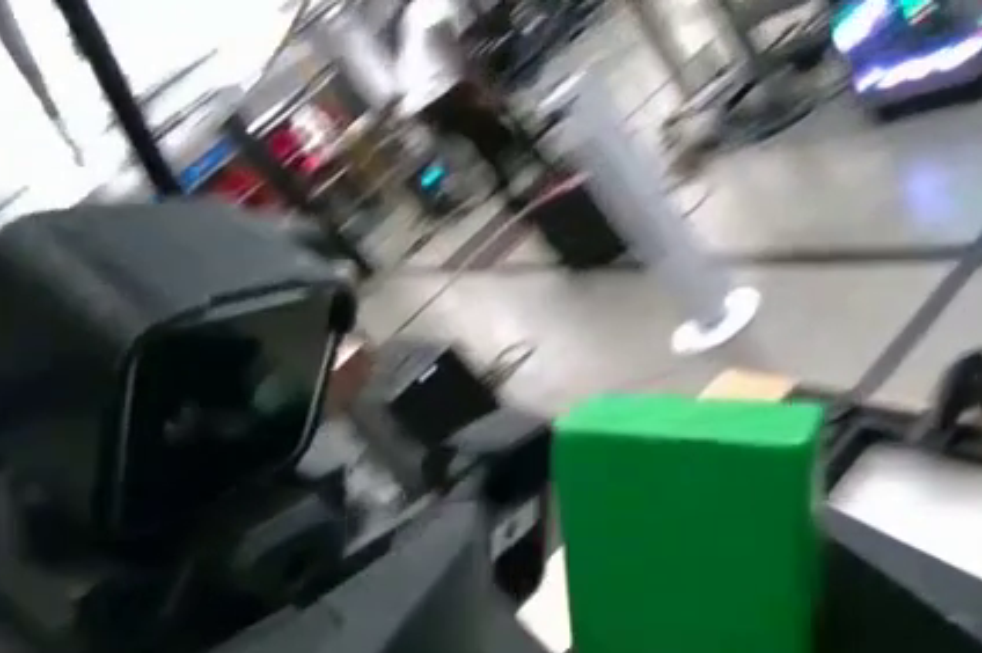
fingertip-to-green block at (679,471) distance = 0.024 m
